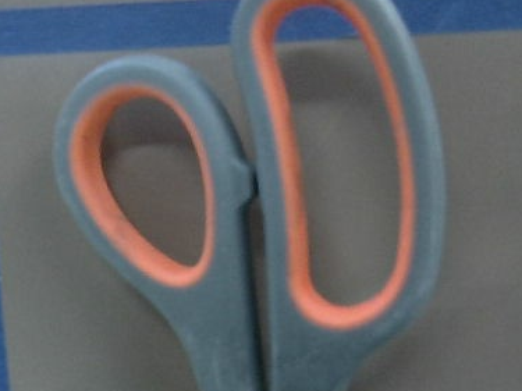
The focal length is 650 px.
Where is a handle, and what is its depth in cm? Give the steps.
Location: (322, 338)
Edge pixels: (267, 234), (441, 217)
Size in the image = √((441 − 267)² + (234 − 217)²) = 175 px
Real size ≈ 3.7 cm
Depth = focal length × real size ÷ size in the image = 650 × 3.7 ÷ 175 = 13.7 cm
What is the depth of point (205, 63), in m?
0.144
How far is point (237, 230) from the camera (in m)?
0.132
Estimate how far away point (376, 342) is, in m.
0.131
